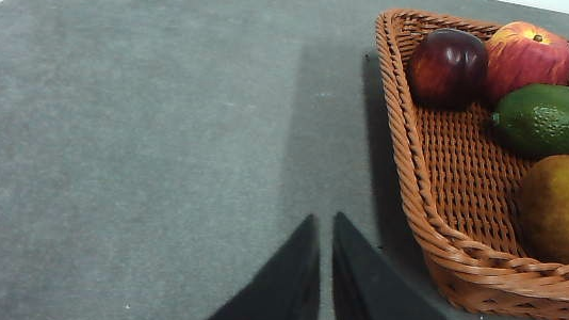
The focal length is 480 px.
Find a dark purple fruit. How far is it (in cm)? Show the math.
Location: (445, 66)
Edges: (408, 65), (487, 71)
Size in pixels = sqrt((487 - 408)**2 + (71 - 65)**2) = 79 px
Physical size ~ 6.1 cm
Distance = focal length * physical size / size in pixels = 480 * 6.1 / 79 = 37.1 cm
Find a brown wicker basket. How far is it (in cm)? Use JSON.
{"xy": [464, 265], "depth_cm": 20.0}
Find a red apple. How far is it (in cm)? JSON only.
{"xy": [526, 57], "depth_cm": 37.1}
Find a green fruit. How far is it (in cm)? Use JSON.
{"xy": [551, 120], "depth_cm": 33.3}
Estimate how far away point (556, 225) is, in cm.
25.5
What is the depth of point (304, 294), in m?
0.092
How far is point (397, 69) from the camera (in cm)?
33.4
